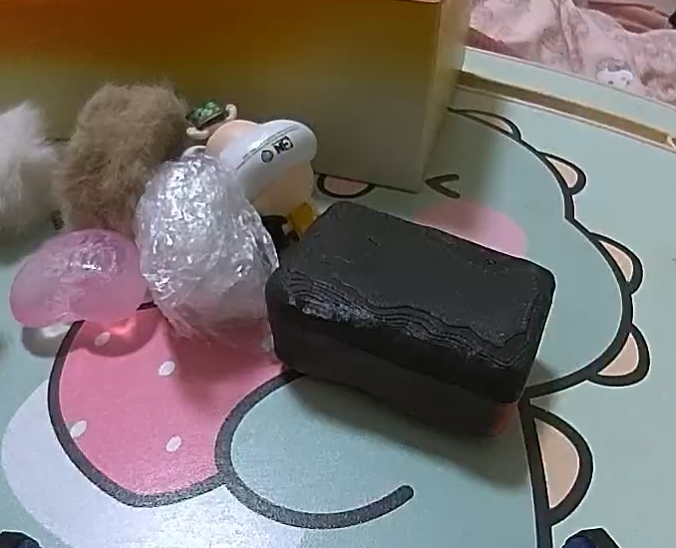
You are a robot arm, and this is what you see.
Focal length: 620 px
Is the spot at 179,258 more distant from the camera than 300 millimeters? no
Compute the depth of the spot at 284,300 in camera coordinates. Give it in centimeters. approximately 13.0 centimeters
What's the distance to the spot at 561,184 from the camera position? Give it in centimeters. approximately 21.9 centimeters
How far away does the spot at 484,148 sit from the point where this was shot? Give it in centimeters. approximately 23.6 centimeters
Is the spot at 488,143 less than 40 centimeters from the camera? yes
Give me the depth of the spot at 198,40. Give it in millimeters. approximately 188 millimeters
